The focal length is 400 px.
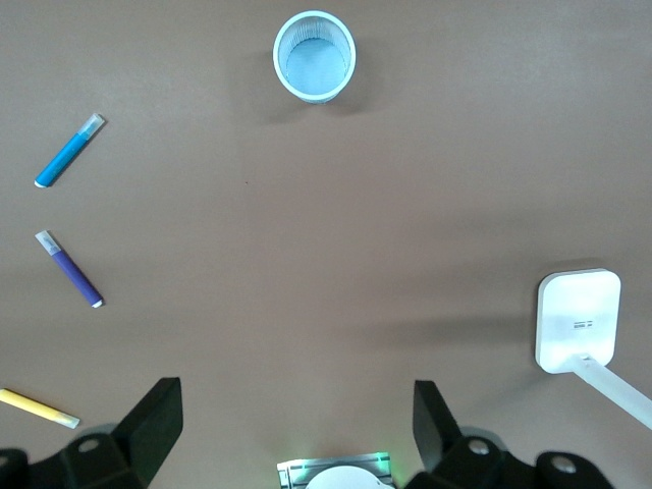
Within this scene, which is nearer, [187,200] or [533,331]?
[187,200]

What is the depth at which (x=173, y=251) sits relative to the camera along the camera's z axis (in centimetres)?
58.7

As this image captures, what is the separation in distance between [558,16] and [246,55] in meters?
0.412

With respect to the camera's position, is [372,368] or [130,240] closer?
[130,240]

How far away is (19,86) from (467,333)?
735 mm

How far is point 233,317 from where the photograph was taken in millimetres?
617

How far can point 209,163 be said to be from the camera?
554mm

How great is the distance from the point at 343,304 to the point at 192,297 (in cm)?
23.4

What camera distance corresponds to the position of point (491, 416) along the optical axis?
0.674m

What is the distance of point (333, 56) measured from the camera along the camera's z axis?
0.506m

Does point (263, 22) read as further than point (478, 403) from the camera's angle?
No

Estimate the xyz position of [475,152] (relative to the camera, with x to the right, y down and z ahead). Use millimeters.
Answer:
(207, -133, 555)

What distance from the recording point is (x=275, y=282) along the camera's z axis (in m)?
0.602

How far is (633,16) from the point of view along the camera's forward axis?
51.1 centimetres

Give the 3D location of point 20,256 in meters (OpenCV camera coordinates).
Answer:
(-0.461, 0.015, 0.585)

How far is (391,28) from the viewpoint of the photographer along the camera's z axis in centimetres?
51.1

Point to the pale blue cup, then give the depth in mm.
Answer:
(313, 56), 507 mm

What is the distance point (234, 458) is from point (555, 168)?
27.71 inches
